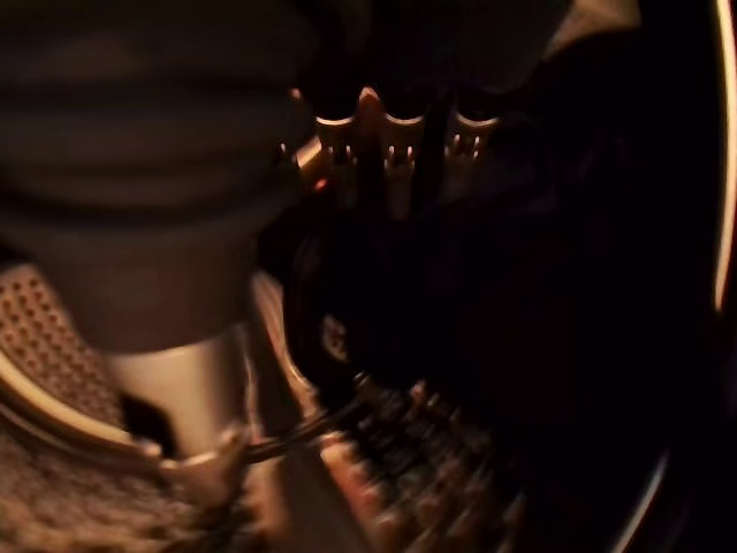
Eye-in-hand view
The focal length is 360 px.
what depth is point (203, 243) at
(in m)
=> 0.064 m
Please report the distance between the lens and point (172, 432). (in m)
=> 0.084 m
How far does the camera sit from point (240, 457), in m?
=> 0.095 m
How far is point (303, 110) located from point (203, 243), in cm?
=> 2.9 cm
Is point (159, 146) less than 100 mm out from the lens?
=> Yes
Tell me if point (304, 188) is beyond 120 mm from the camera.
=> No
